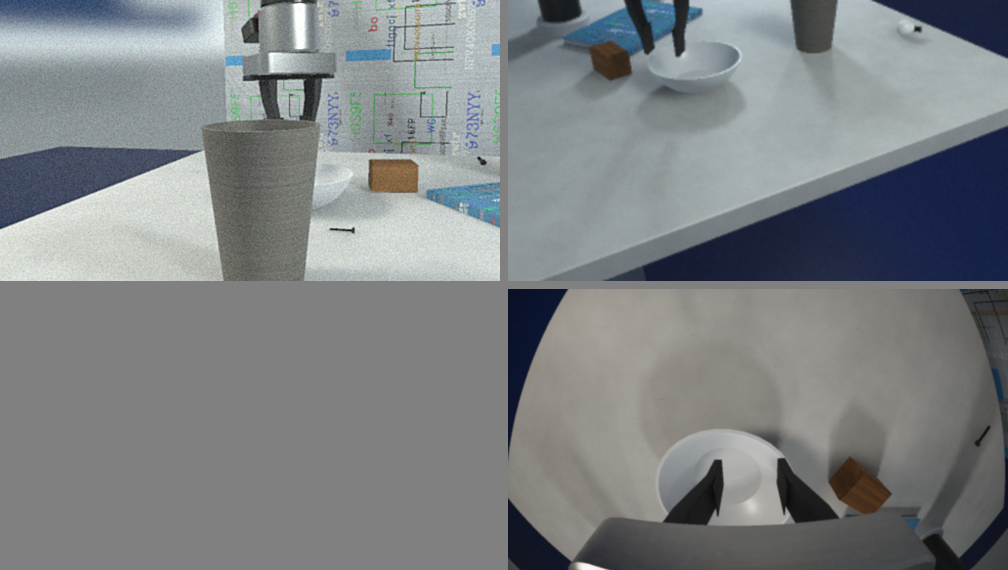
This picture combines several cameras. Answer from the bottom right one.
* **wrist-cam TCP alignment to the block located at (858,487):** Right 10 cm / down 4 cm.
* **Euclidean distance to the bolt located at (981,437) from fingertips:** 36 cm.
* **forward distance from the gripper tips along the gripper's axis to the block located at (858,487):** 3 cm.
